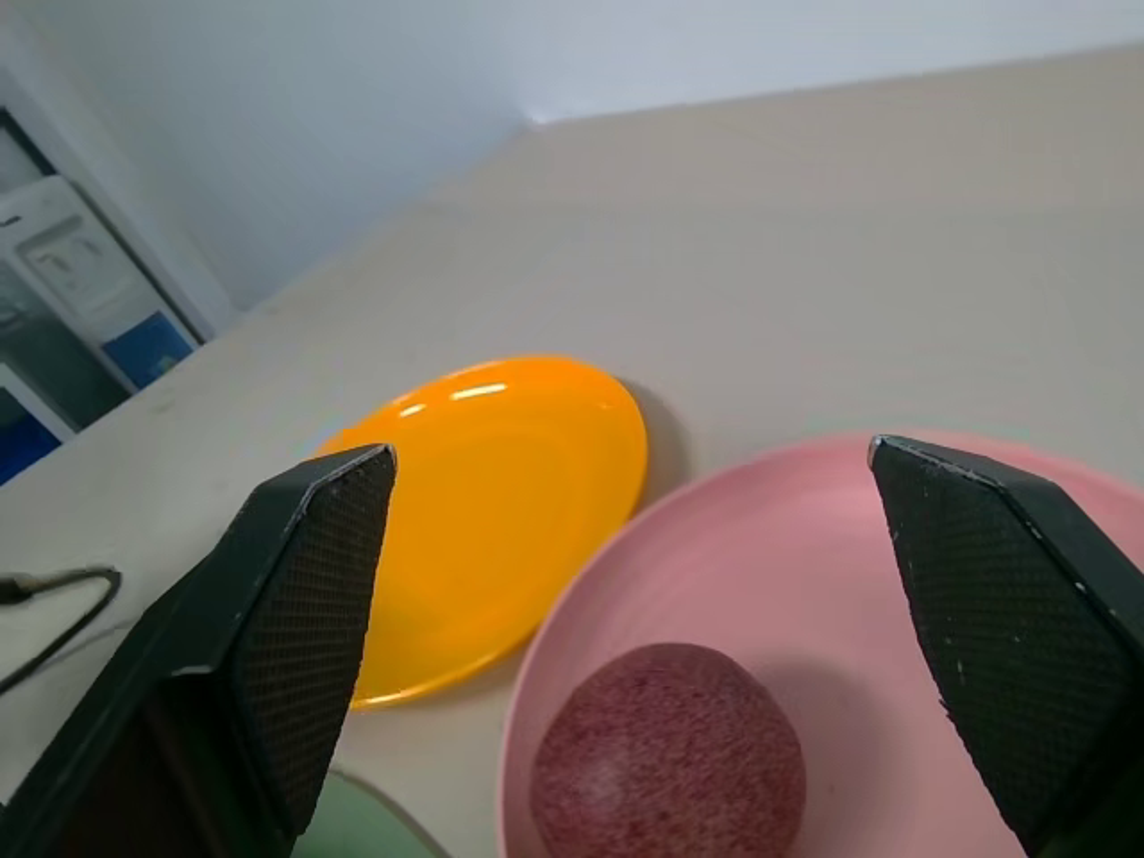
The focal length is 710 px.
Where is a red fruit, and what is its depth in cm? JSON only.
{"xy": [669, 758], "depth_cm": 16.0}
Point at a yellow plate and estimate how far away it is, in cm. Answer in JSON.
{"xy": [522, 454], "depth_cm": 34.1}
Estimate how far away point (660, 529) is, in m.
0.248
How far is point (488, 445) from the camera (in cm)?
35.8
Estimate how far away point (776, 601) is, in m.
0.218
